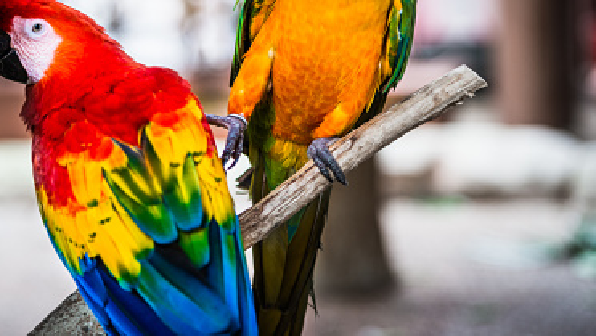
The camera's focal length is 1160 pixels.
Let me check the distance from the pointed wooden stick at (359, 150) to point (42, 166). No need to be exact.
It's about 33cm.
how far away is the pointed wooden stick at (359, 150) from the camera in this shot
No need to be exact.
It's about 118cm away.
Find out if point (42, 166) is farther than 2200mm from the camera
No.
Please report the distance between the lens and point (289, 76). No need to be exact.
Approximately 125cm.
